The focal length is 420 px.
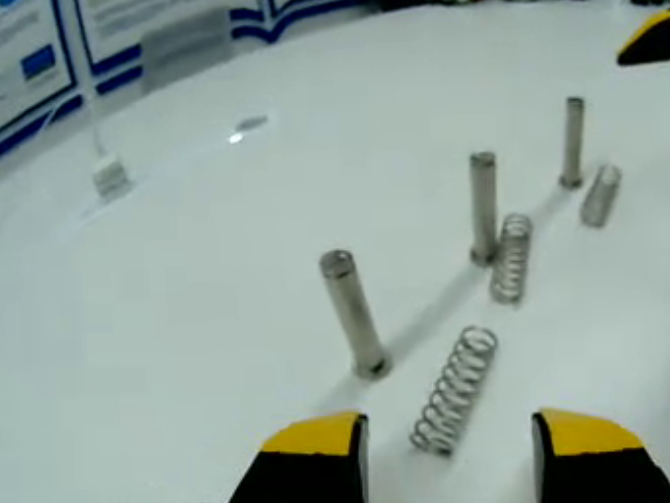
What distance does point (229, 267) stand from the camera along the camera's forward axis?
0.828 ft

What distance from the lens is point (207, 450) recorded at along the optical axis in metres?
0.156

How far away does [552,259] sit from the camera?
18.9 centimetres

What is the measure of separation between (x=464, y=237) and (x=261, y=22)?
2268 mm

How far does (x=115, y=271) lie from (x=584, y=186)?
335 mm

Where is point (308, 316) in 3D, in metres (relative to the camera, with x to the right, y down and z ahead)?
(-0.014, 0.032, 0.204)

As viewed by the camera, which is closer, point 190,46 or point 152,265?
point 152,265

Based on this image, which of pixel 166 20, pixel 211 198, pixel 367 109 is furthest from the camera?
pixel 166 20

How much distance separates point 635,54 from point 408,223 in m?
0.168

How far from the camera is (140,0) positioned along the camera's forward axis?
5.337 feet

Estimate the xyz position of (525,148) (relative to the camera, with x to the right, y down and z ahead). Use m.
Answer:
(0.141, -0.077, 0.283)

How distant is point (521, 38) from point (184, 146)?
56.3 centimetres

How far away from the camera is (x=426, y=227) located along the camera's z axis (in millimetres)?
237

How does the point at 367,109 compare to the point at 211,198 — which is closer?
the point at 211,198

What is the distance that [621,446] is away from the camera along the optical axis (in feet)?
0.224

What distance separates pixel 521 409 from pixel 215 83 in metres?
0.783

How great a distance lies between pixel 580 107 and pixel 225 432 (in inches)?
9.83

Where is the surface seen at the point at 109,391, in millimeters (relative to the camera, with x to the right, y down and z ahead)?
(-126, 75, 194)

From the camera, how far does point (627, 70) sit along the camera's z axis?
1.300ft

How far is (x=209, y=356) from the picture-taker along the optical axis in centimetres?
19.9

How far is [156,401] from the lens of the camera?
7.20 inches

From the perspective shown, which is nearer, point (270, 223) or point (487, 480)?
point (487, 480)

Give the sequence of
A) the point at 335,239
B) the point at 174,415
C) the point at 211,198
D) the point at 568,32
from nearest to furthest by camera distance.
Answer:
the point at 174,415, the point at 335,239, the point at 211,198, the point at 568,32
